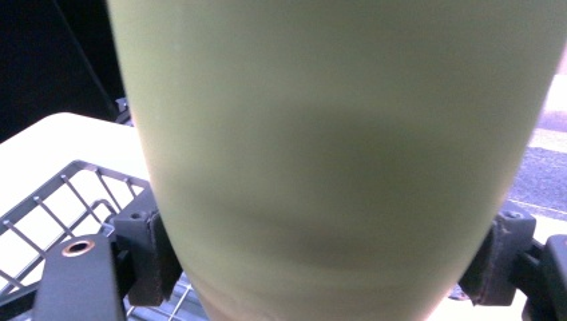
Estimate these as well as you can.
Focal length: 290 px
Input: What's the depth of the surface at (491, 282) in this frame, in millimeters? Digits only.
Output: 70
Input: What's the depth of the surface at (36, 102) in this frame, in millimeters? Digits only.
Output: 1025
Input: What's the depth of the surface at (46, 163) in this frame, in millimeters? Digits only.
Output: 366
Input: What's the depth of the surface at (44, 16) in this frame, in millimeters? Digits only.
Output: 965
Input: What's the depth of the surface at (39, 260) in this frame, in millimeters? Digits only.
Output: 198
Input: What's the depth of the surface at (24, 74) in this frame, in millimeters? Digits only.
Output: 970
